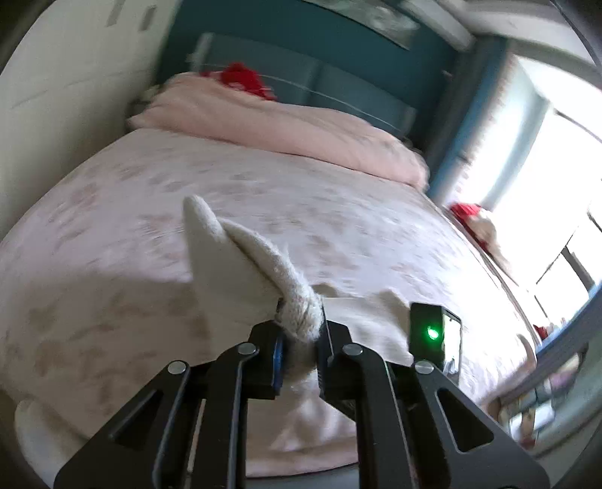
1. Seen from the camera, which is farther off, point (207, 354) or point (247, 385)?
point (207, 354)
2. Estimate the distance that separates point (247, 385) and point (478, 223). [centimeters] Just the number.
214.6
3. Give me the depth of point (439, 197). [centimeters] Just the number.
188.2
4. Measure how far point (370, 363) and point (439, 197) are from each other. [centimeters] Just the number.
228.4
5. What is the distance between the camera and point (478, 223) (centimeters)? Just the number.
154.1
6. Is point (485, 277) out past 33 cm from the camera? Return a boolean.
true
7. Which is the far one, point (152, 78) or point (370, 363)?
point (152, 78)
